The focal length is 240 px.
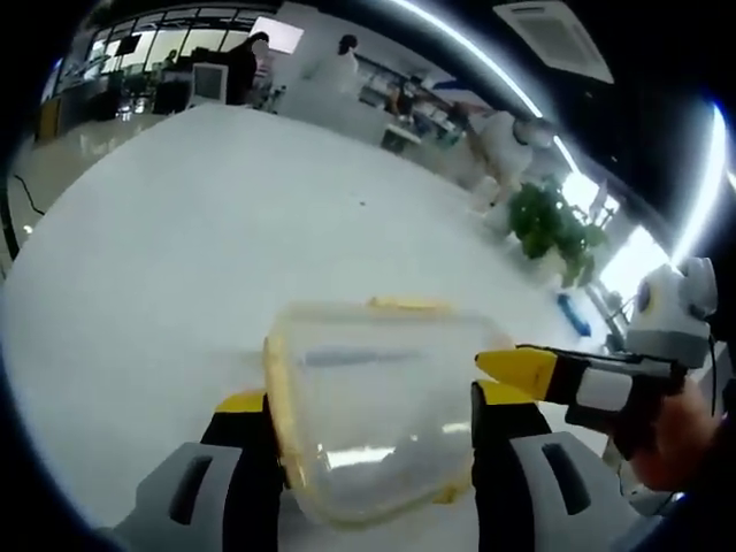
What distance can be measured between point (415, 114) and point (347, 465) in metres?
5.071

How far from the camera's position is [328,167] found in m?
0.474

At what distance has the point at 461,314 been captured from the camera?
304 millimetres

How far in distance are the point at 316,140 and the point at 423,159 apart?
2.477 m

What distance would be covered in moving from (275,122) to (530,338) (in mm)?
876

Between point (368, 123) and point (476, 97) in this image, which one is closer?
point (368, 123)

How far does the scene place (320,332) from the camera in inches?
7.00

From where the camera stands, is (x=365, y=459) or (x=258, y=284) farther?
(x=258, y=284)

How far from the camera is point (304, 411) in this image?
131 mm

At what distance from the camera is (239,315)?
0.543 feet

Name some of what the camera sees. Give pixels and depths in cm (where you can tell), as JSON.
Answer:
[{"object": "white counter", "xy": [207, 230], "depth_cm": 20.6}, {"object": "clear plastic food container", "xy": [374, 408]}, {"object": "yellow latch", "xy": [408, 305]}]

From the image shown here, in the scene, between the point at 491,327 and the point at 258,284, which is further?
the point at 491,327

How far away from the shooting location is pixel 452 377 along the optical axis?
0.208 metres

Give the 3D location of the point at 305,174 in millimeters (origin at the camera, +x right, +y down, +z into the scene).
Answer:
(-125, -183, 400)

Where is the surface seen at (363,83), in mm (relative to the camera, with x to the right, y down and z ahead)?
(-204, -3591, 3509)

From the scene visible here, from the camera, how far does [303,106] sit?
2.367ft

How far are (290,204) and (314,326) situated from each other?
199mm

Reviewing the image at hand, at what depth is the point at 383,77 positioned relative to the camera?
11.443 feet
